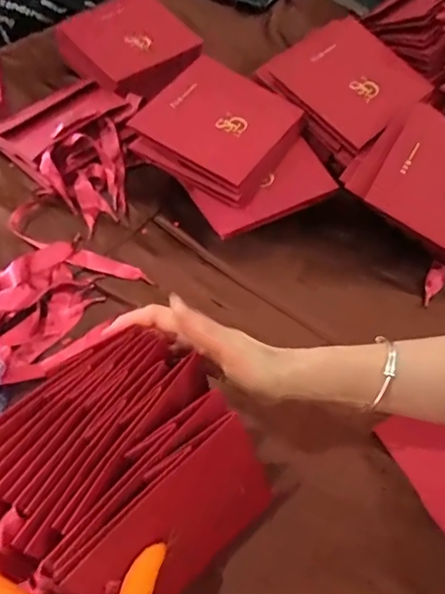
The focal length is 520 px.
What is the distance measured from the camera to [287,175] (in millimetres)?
576

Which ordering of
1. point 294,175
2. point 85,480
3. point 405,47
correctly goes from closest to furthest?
point 85,480, point 294,175, point 405,47

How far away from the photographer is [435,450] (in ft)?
1.380

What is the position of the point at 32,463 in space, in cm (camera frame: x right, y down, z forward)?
(-11.6, 10.4, 31.6)

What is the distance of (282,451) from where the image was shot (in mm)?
450

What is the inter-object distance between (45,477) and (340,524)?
24.2 cm

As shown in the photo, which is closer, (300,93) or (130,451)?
(130,451)

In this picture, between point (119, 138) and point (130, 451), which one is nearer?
point (130, 451)

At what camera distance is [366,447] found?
0.446m

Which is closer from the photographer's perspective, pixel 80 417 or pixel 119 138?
pixel 80 417

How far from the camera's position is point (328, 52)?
2.052ft

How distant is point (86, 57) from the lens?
0.707 metres

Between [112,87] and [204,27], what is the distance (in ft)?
0.782

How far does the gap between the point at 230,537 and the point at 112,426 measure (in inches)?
5.48

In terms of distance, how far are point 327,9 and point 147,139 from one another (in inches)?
18.04

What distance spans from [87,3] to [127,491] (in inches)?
36.35

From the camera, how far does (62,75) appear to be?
2.522ft

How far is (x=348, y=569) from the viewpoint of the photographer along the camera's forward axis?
39.9 cm

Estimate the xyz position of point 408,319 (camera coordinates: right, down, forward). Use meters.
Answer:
(0.190, 0.025, 0.515)

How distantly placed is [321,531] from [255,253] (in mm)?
294

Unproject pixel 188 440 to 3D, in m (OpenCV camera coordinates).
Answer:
(-0.021, 0.092, 0.318)

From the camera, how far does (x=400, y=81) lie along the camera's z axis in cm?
62.5

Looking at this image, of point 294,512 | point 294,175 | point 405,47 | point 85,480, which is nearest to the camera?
point 85,480
